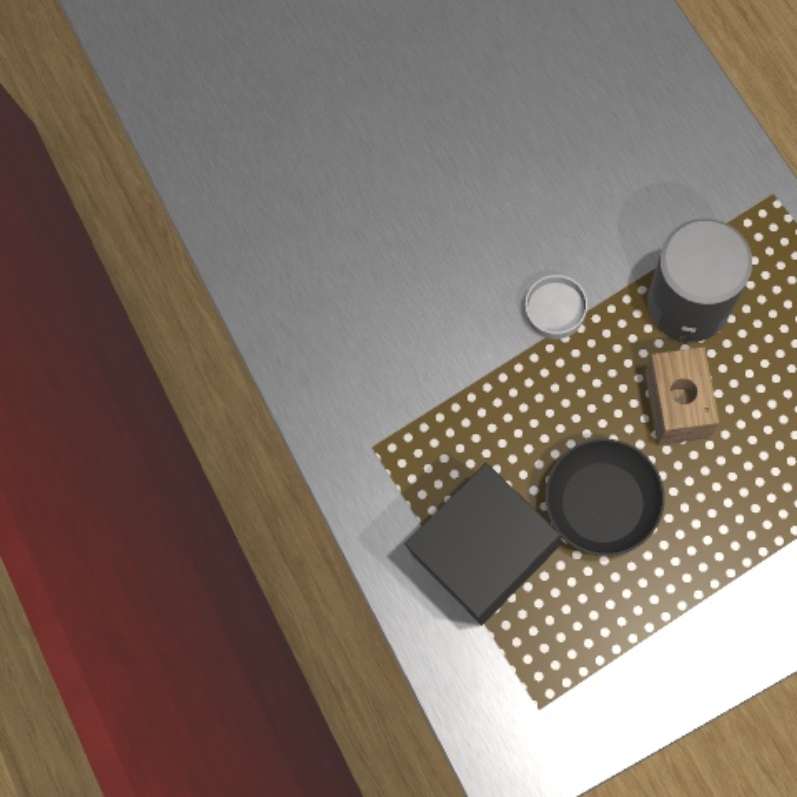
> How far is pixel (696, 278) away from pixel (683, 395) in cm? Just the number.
11
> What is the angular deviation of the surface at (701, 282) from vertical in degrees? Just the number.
90
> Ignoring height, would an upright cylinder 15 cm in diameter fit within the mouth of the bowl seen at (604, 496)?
no
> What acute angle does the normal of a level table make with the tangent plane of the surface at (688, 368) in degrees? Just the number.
90
